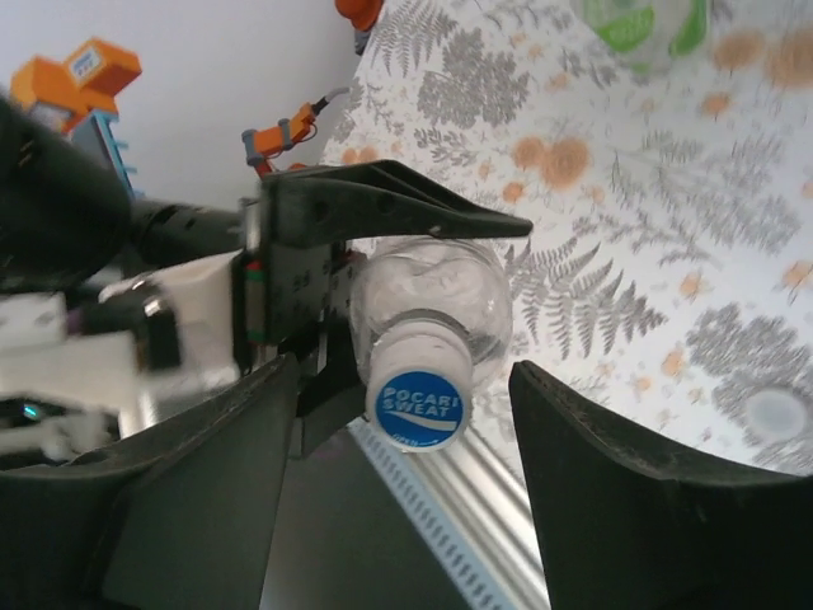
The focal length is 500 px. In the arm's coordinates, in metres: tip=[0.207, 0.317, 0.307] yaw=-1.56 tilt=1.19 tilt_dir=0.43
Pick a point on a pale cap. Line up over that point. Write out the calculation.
Pale cap: at (775, 412)
Spot straight below the gripper: (403, 367)
Gap right in the image ≈ 0.041 m
Gap up in the image ≈ -0.025 m
Image right, in the arm's axes = (cos(yaw), sin(yaw)) = (cos(-1.56), sin(-1.56)) = (0.011, -1.000)
Image up, in the arm's axes = (-sin(yaw), cos(yaw)) = (1.000, 0.011)
Move = gap right × image right + gap up × image up = 0.041 × (0.011, -1.000) + (-0.025) × (1.000, 0.011) = (-0.025, -0.041) m
Goal = tip + move = (0.207, 0.317) + (-0.025, -0.041) = (0.182, 0.276) m
Distance to move = √((-0.025)² + (-0.041)²) = 0.048 m
Lined up before moving (within 0.02 m)? 0.048 ≥ 0.02, so no
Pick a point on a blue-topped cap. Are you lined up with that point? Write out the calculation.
Blue-topped cap: at (418, 404)
Spot straight below the gripper: (403, 367)
Gap right in the image ≈ 0.013 m
Gap up in the image ≈ -0.010 m
Image right, in the arm's axes = (cos(yaw), sin(yaw)) = (cos(-1.56), sin(-1.56)) = (0.011, -1.000)
Image up, in the arm's axes = (-sin(yaw), cos(yaw)) = (1.000, 0.011)
Move = gap right × image right + gap up × image up = 0.013 × (0.011, -1.000) + (-0.010) × (1.000, 0.011) = (-0.010, -0.013) m
Goal = tip + move = (0.207, 0.317) + (-0.010, -0.013) = (0.197, 0.304) m
Distance to move = √((-0.010)² + (-0.013)²) = 0.016 m
Lined up (within 0.02 m)? 0.016 < 0.02, so yes
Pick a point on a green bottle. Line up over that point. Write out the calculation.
Green bottle: at (638, 26)
Spot straight below the gripper: (403, 367)
Gap right in the image ≈ 0.003 m
Gap up in the image ≈ 0.223 m
Image right, in the arm's axes = (cos(yaw), sin(yaw)) = (cos(-1.56), sin(-1.56)) = (0.011, -1.000)
Image up, in the arm's axes = (-sin(yaw), cos(yaw)) = (1.000, 0.011)
Move = gap right × image right + gap up × image up = 0.003 × (0.011, -1.000) + 0.223 × (1.000, 0.011) = (0.223, -0.001) m
Goal = tip + move = (0.207, 0.317) + (0.223, -0.001) = (0.430, 0.316) m
Distance to move = √(0.223² + (-0.001)²) = 0.223 m
Lined up before moving (within 0.02 m)? 0.223 ≥ 0.02, so no
